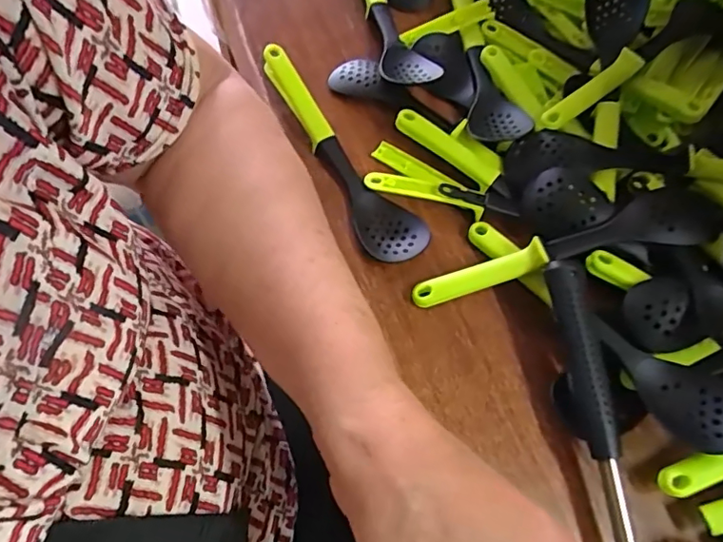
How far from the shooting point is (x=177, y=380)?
0.867 ft

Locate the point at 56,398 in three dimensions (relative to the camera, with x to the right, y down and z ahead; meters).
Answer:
(-0.109, 0.046, 0.181)

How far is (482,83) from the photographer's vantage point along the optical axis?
38.7cm

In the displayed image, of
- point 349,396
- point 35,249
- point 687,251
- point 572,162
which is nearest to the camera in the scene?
point 35,249

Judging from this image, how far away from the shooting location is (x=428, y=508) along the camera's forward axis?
17.2 centimetres

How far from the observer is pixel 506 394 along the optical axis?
29.9cm

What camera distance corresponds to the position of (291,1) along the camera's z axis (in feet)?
1.407

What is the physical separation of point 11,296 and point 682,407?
1.003 feet

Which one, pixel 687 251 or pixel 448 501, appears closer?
pixel 448 501

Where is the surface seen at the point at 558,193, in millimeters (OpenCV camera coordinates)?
(118, -46, 327)

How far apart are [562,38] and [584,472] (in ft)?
0.981

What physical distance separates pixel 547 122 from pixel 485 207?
68 mm

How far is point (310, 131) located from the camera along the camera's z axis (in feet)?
1.171

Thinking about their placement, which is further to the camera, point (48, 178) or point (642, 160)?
point (642, 160)

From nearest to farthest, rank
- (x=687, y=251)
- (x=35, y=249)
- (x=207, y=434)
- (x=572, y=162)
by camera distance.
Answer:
(x=35, y=249) < (x=207, y=434) < (x=687, y=251) < (x=572, y=162)

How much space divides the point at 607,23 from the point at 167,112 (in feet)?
1.053

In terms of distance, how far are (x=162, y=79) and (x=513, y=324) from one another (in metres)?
0.230

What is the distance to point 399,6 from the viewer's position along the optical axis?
437mm

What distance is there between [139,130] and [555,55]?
0.951ft

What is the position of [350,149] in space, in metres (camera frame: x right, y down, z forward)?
(-0.008, -0.083, 0.370)

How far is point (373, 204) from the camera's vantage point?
1.126 ft

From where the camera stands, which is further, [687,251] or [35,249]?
[687,251]

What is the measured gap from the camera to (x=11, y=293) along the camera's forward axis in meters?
0.162
